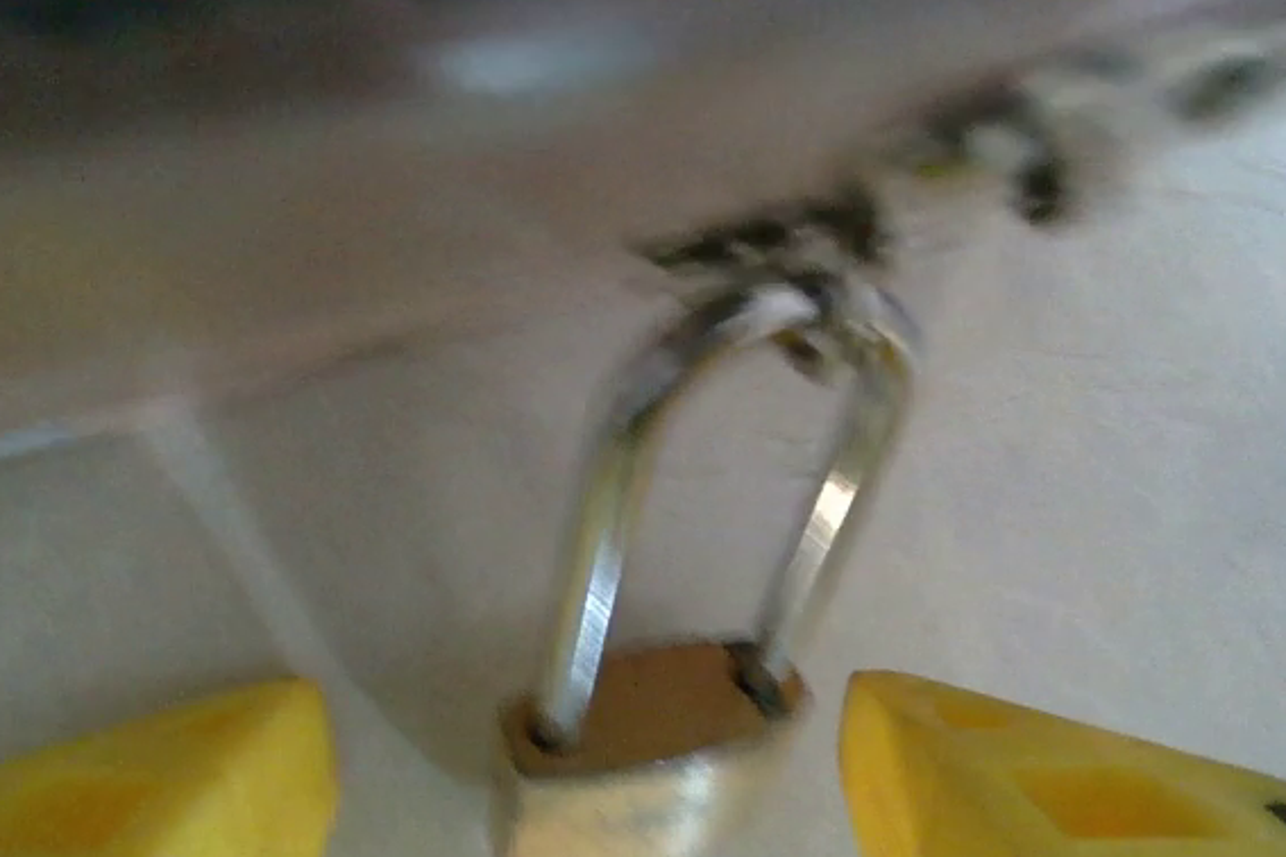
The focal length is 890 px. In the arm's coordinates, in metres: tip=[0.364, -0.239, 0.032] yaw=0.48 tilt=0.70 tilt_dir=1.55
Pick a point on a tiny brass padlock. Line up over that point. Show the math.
Tiny brass padlock: at (638, 756)
Going straight down, the gripper lands at: (579, 722)
Error right in the image ≈ -0.001 m
Error up in the image ≈ 0.000 m
Image right, in the arm's axes = (cos(yaw), sin(yaw)) = (cos(0.48), sin(0.48)) = (0.887, 0.462)
Image up, in the arm's axes = (-sin(yaw), cos(yaw)) = (-0.462, 0.887)
Move = error right × image right + error up × image up = -0.001 × (0.887, 0.462) + 0.000 × (-0.462, 0.887) = (-0.001, 0.000) m
Target = tip + move = (0.364, -0.239) + (-0.001, 0.000) = (0.363, -0.239) m
Distance to move = √((-0.001)² + 0.000²) = 0.001 m
Lined up before moving (within 0.02 m)? 0.001 < 0.02, so yes
